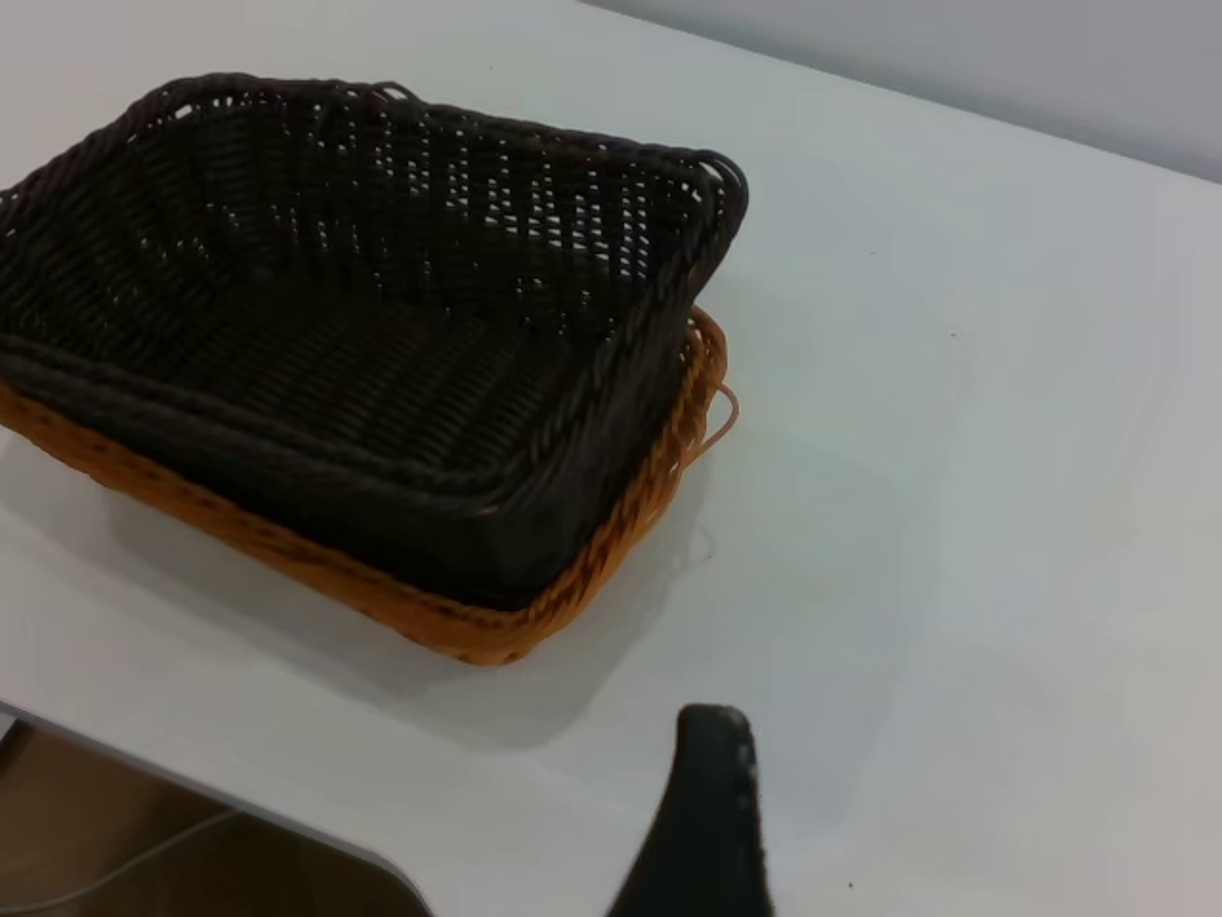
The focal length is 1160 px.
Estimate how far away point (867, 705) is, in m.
0.492
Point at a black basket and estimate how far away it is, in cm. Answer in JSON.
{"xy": [384, 314], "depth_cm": 58.5}
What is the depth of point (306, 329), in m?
0.581
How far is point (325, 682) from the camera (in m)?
0.489
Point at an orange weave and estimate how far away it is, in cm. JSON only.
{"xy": [464, 631], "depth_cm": 41.6}
